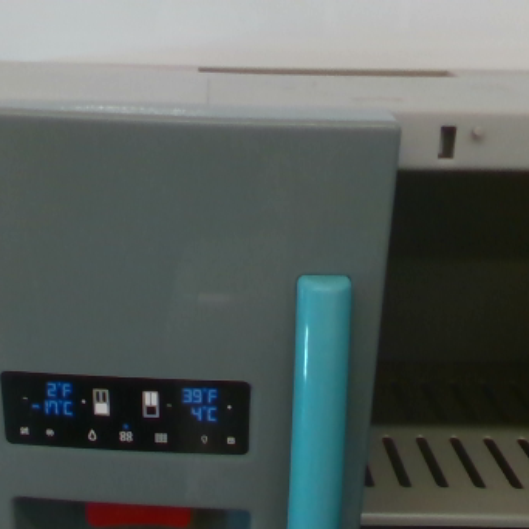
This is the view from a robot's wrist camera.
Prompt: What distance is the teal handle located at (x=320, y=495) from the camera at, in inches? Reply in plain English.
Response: From the viewpoint of this photo, the teal handle located at (x=320, y=495) is 12.7 in away.

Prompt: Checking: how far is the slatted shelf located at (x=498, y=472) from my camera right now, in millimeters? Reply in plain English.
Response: The camera sees the slatted shelf located at (x=498, y=472) at a depth of 450 mm.

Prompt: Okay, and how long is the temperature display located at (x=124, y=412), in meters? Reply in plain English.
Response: End to end, the temperature display located at (x=124, y=412) spans about 0.087 m.

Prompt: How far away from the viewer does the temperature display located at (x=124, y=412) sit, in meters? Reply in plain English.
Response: Looking through the camera, the temperature display located at (x=124, y=412) is about 0.333 m away.

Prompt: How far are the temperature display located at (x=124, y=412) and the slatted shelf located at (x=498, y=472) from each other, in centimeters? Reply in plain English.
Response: The temperature display located at (x=124, y=412) and the slatted shelf located at (x=498, y=472) are 20.8 cm apart.

